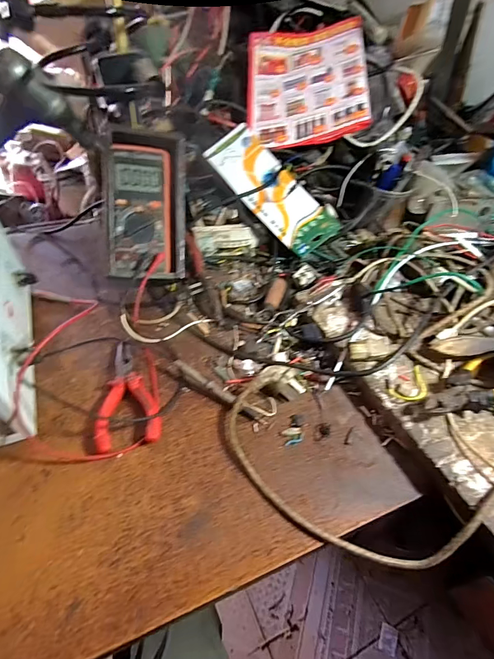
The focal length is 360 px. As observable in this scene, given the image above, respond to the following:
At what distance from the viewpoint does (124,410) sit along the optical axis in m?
0.40

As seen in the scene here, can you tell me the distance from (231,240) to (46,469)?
415 millimetres

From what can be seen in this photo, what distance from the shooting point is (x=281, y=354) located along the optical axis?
1.502ft

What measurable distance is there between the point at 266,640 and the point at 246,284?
924 mm

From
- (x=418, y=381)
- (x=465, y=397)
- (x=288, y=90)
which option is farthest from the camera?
(x=288, y=90)

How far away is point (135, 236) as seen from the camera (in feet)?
1.69

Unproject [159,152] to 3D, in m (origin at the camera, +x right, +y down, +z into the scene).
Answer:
(-0.125, -0.252, 0.512)

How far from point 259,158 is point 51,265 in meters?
0.38

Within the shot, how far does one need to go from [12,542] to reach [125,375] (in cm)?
18.1

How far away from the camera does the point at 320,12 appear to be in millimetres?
794

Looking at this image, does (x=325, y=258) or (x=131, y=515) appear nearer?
(x=131, y=515)

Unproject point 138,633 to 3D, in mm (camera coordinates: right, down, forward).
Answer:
(-84, 235, 277)

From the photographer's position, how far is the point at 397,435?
0.39m

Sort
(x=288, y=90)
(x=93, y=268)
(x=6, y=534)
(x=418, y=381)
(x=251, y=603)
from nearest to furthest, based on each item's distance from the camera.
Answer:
(x=6, y=534)
(x=418, y=381)
(x=93, y=268)
(x=288, y=90)
(x=251, y=603)

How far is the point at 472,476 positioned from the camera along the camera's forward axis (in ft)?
1.13

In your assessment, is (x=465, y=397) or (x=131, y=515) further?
(x=465, y=397)

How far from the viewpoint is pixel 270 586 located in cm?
98.3

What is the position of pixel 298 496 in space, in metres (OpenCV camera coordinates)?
(0.050, 0.163, 0.350)

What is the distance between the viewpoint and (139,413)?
1.284 ft

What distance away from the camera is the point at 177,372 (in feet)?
1.44

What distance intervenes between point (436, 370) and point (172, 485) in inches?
12.88

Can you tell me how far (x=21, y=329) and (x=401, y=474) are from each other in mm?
454
